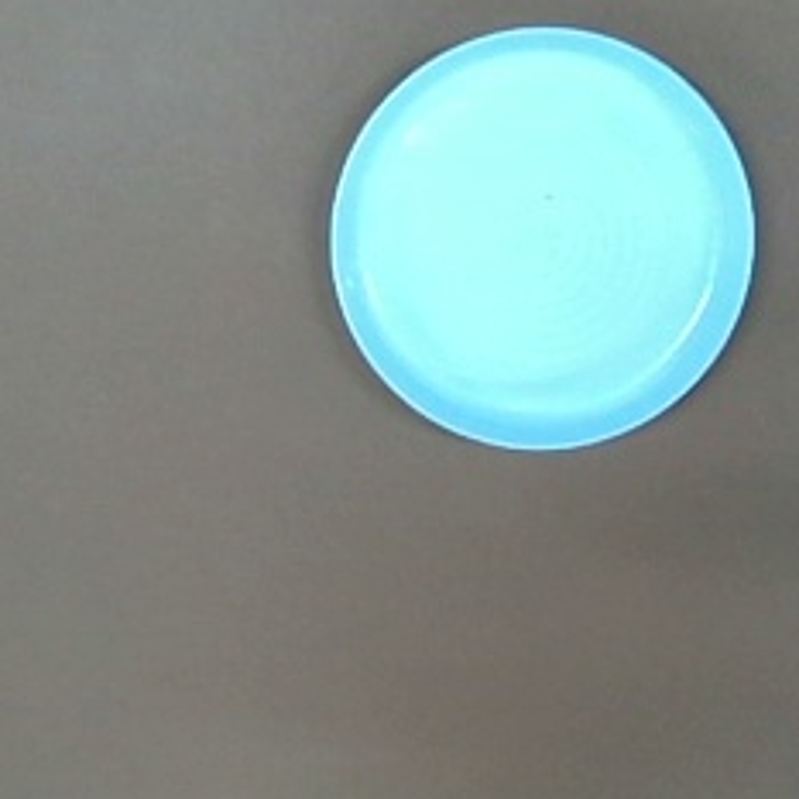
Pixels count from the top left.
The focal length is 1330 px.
Input: Planning a pinch grasp on the light blue plate: how wide is it?
(a) 91 millimetres
(b) 185 millimetres
(c) 130 millimetres
(d) 64 millimetres
Output: (b) 185 millimetres
